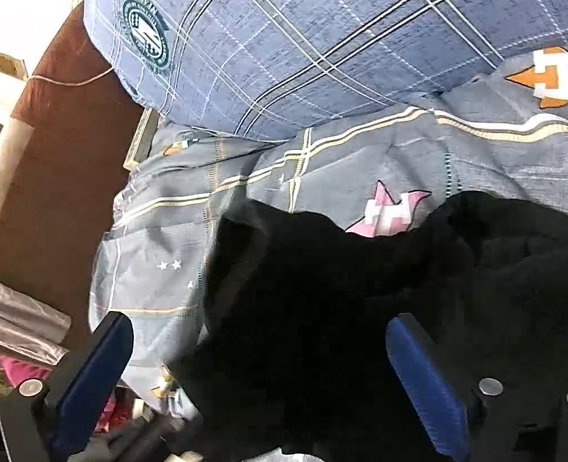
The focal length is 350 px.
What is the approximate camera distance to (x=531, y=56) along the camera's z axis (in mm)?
210

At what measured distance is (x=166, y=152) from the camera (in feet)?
2.062

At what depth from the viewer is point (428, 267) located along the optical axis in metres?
0.200

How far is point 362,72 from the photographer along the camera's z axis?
33.5 centimetres

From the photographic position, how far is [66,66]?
662 mm

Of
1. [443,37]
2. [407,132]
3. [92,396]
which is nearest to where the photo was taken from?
[92,396]

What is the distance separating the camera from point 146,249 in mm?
588

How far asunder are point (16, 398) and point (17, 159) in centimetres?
80.6

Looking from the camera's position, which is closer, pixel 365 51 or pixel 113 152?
pixel 365 51

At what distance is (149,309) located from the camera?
1.817ft

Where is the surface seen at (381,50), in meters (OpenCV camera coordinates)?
(0.099, -0.173, 0.295)

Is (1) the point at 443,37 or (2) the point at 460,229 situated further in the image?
(1) the point at 443,37

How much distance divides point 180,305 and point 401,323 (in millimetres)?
483

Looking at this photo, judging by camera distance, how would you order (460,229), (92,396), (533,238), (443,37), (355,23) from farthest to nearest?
(355,23) → (443,37) → (460,229) → (533,238) → (92,396)

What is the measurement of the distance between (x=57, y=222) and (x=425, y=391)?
81.5cm

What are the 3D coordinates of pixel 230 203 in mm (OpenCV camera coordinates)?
(-87, -44, 558)

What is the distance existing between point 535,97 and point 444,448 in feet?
0.845

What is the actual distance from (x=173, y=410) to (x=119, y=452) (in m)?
0.414

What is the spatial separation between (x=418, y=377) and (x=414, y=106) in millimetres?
305

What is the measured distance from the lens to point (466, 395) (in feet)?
0.229

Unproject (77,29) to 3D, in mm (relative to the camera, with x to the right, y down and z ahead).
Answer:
(-527, -525, 669)

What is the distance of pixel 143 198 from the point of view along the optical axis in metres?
0.632
